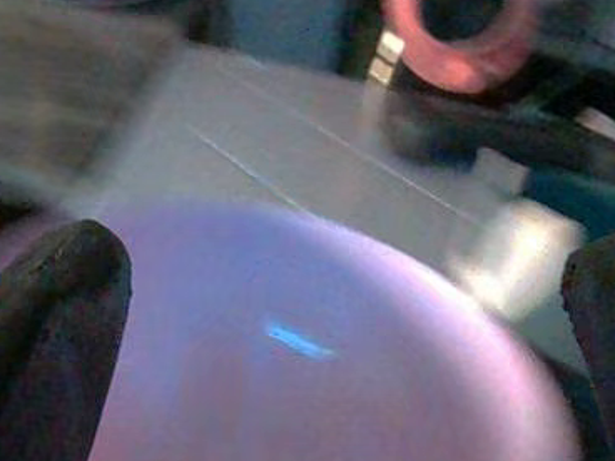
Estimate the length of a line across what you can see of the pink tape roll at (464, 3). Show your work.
Physical size ≈ 13.0 cm
Endpoints: (383, 3), (533, 3)
Apparent size = 533 - 383 = 150 px
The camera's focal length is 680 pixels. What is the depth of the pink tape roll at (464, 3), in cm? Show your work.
Distance from the camera = focal length * physical size / apparent size = 680 * 13.0 / 150 = 58.9 cm
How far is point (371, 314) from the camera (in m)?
0.218
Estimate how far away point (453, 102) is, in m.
0.636
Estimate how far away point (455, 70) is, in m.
0.621
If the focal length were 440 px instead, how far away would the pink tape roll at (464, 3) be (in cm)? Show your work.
Distance from the camera = focal length * physical size / apparent size = 440 * 13.0 / 150 = 38.1 cm
